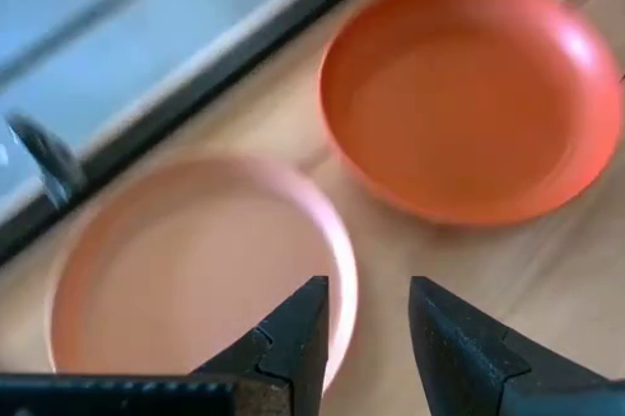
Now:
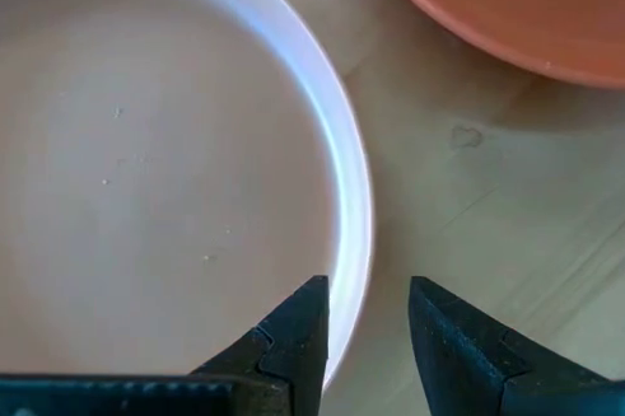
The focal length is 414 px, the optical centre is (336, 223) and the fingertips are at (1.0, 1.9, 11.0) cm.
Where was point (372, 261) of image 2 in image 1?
[358, 321]
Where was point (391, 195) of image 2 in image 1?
[368, 284]
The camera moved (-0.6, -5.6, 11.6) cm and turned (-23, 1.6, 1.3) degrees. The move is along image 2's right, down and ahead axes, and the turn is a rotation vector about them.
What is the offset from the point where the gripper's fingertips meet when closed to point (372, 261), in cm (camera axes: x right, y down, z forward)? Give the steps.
Match in image 1: (358, 321)
Lens distortion: small
Without the rotation = (358, 321) rotated by (23, -1.6, -1.3) degrees = (346, 152)
Parallax in y = 152 − 261 = -109 px
Pixels from centre = 152 − 223 = -71 px
Depth = (focal length × move down − pixels from centre × move ahead) / parallax = (414 × (-5.6) − (-71) × 11.6) / (-109) = (-2318.4 − (-823.6)) / (-109) = -1494.8 / (-109) = 13.7 cm
Right of the camera = (x − centre x) × depth / focal length = (372 − 336) × 13.7 / 414 = 1.2 cm
Down from the camera = (y − centre y) × depth / focal length = (261 − 223) × 13.7 / 414 = 1.3 cm
From the fingertips = (right, down, depth) − fingertips = (1.2, 1.3, 13.7) − (1.0, 1.9, 11.0) = (0.2, -0.6, 2.7) cm
Between the fingers? no
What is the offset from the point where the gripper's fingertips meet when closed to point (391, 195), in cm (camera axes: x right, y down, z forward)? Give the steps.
Match in image 1: (368, 284)
Lens distortion: small
Without the rotation = (368, 284) rotated by (23, -1.6, -1.3) degrees = (356, 114)
Parallax in y = 114 − 195 = -81 px
Pixels from centre = 114 − 223 = -109 px
Depth = (focal length × move down − pixels from centre × move ahead) / parallax = (414 × (-5.6) − (-109) × 11.6) / (-81) = (-2318.4 − (-1264.4)) / (-81) = -1054 / (-81) = 13.0 cm
Right of the camera = (x − centre x) × depth / focal length = (391 − 336) × 13.0 / 414 = 1.7 cm
Down from the camera = (y − centre y) × depth / focal length = (195 − 223) × 13.0 / 414 = -0.9 cm
From the fingertips = (right, down, depth) − fingertips = (1.7, -0.9, 13.0) − (1.0, 1.9, 11.0) = (0.7, -2.8, 2.0) cm
Between the fingers? no
